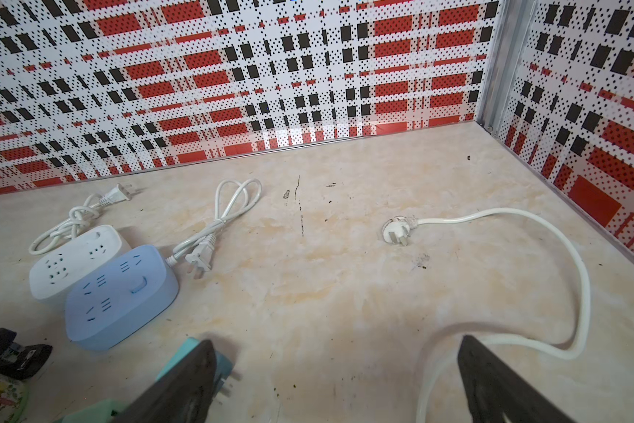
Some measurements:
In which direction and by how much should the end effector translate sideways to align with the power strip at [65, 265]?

Left 33.9 centimeters.

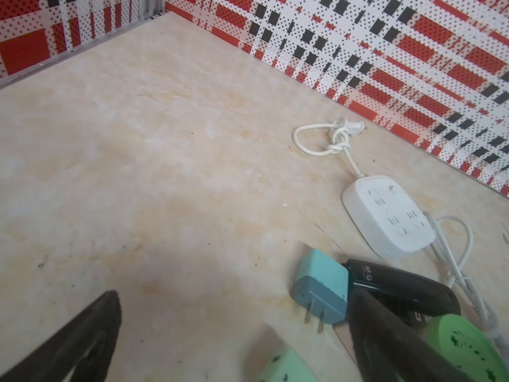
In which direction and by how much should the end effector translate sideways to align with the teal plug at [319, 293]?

Right 7.5 centimeters.

